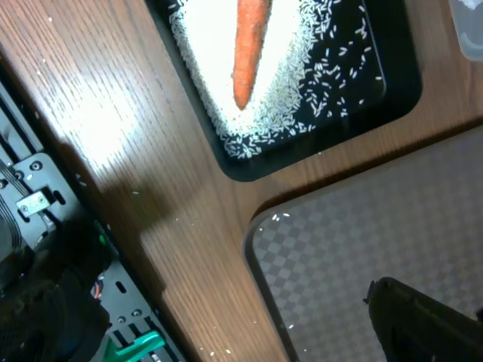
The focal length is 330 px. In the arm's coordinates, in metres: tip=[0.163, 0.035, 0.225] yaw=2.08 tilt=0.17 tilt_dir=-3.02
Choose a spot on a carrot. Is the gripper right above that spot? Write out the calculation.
Carrot: at (247, 44)
Going straight down, the gripper lands at: (198, 143)
Offset right in the picture ~ 0.040 m
Offset up in the picture ~ 0.090 m
Picture right, in the arm's axes = (cos(yaw), sin(yaw)) = (cos(2.08), sin(2.08)) = (-0.487, 0.873)
Picture up, in the arm's axes = (-sin(yaw), cos(yaw)) = (-0.873, -0.487)
Move = offset right * picture right + offset up * picture up = 0.040 * (-0.487, 0.873) + 0.090 * (-0.873, -0.487) = (-0.098, -0.009) m
New position = tip + move = (0.163, 0.035) + (-0.098, -0.009) = (0.065, 0.026) m
Distance to move = sqrt((-0.098)**2 + (-0.009)**2) = 0.098 m
Lined up (within 0.02 m)? 0.098 >= 0.02, so no
